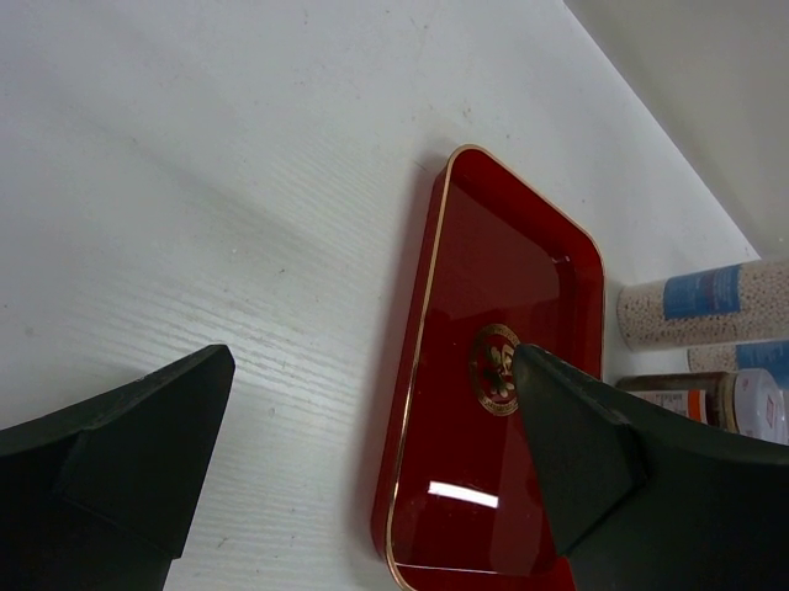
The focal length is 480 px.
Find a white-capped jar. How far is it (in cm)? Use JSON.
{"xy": [737, 302], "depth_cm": 32.8}
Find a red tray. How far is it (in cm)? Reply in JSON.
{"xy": [508, 273], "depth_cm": 31.2}
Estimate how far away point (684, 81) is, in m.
0.51
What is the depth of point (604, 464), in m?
0.08
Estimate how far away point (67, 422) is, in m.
0.09
